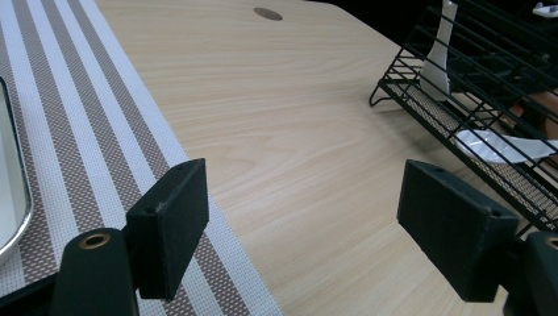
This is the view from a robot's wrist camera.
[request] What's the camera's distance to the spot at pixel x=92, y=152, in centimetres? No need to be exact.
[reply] The spot at pixel x=92, y=152 sits about 18cm away.
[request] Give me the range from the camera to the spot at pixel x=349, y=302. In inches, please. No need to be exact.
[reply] The camera is 6in from the spot at pixel x=349, y=302.
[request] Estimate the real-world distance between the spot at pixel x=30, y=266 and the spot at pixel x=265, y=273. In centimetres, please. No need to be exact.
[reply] Straight line: 11cm.
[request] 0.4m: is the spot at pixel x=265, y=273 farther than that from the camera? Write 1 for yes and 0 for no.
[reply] 0
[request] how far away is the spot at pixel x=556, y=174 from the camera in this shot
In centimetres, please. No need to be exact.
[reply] 35cm or so.
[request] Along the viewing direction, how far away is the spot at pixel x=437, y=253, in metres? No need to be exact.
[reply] It's 0.08m away.
